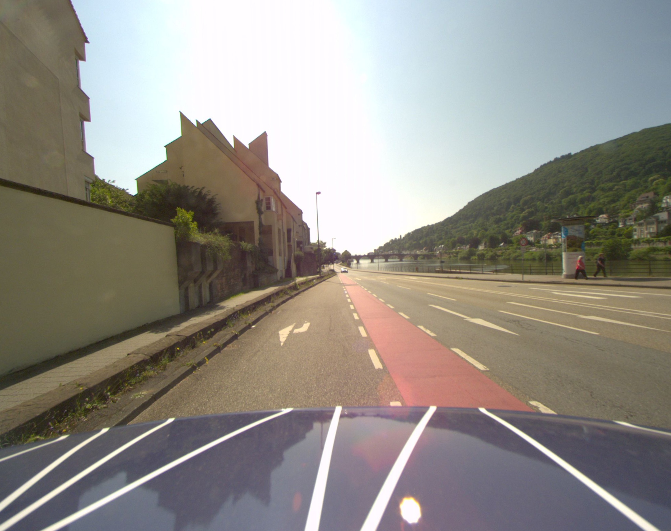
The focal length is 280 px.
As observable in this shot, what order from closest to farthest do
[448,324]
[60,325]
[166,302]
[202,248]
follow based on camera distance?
[60,325] < [448,324] < [166,302] < [202,248]

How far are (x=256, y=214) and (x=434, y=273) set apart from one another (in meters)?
27.8

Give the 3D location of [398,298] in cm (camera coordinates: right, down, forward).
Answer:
(306, 163, 1356)

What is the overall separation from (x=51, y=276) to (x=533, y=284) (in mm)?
23763

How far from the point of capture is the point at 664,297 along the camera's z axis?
1166 centimetres

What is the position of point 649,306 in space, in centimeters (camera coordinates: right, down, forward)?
(1100, 146, 962)

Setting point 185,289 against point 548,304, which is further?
point 548,304

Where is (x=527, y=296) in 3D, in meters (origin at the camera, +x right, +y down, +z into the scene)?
(9.30, 1.48, 13.37)

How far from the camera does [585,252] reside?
19.1 m

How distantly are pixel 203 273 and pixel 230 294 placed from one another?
16.1 feet

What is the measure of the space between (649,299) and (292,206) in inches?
2410

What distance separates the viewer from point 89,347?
5557 millimetres

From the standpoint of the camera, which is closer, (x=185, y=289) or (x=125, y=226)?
(x=125, y=226)

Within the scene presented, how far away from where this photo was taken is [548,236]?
24.3 m

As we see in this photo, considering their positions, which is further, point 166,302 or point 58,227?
point 166,302

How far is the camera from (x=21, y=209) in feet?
14.5

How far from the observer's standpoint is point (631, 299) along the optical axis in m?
11.3

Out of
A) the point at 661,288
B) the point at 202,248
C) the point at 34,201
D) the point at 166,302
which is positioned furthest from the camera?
the point at 661,288

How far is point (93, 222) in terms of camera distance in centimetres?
586

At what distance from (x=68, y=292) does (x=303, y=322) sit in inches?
207

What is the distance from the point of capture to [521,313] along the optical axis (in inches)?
354

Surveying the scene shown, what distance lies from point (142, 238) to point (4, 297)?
3.65 metres

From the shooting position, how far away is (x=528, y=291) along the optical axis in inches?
598
